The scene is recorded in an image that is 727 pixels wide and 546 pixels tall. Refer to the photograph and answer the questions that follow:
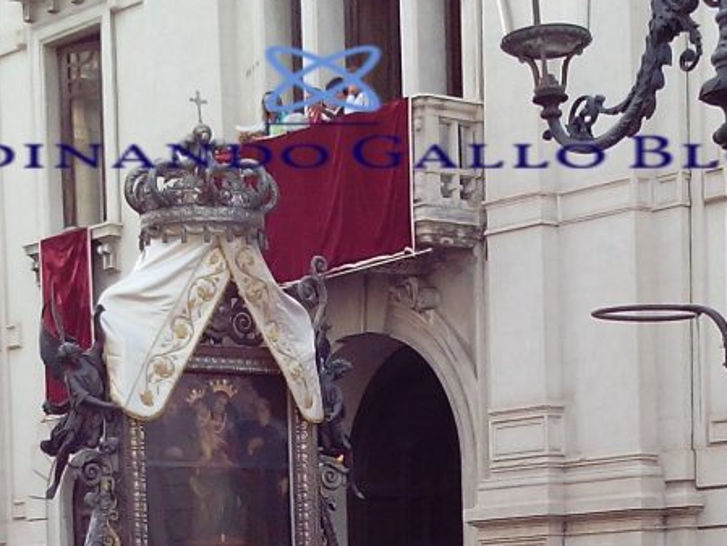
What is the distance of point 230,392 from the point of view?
58.4ft

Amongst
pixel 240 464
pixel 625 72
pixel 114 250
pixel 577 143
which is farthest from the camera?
pixel 114 250

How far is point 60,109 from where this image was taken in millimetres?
28027

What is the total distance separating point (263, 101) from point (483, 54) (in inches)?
118

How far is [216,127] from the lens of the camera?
80.9 ft

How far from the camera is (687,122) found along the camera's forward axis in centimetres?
2064

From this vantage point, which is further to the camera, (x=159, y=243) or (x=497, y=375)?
(x=497, y=375)

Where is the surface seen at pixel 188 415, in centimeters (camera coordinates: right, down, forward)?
(-132, 108, 1756)

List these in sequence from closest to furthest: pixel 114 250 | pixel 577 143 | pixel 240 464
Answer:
pixel 577 143 → pixel 240 464 → pixel 114 250

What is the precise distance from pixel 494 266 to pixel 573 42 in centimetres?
1256

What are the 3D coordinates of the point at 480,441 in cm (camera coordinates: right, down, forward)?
(111, 160, 2231)

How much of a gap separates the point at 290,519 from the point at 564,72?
27.5 ft

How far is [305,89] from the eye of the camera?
24149mm

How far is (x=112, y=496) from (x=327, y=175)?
647 cm

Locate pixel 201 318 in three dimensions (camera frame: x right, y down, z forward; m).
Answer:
(-1.21, 0.34, 17.49)

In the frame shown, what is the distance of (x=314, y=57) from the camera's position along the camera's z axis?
24193 millimetres

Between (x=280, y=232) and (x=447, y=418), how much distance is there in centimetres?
403

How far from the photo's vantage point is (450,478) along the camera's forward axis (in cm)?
2619

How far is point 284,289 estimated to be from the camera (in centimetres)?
1893

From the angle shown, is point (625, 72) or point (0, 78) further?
point (0, 78)

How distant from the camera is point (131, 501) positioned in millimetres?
17037

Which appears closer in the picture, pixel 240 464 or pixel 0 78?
pixel 240 464

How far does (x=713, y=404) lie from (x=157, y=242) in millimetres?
5298
